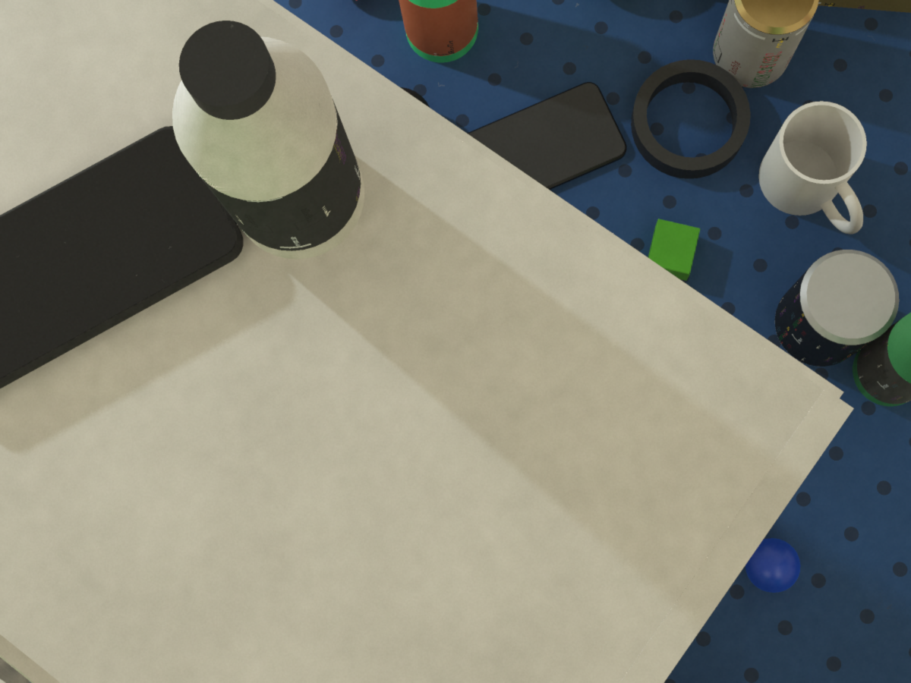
(1) how wide would u say the roll of tape at x=705, y=78 is
In millimetres, please.
Solution: Around 98 mm.
(2) Any idea how wide the mug at x=818, y=155 is (millimetres)?
Solution: Around 78 mm.
(3) If I'm looking through this camera, how far away is the block at x=674, y=247 (millimetres)?
Solution: Around 1100 mm.
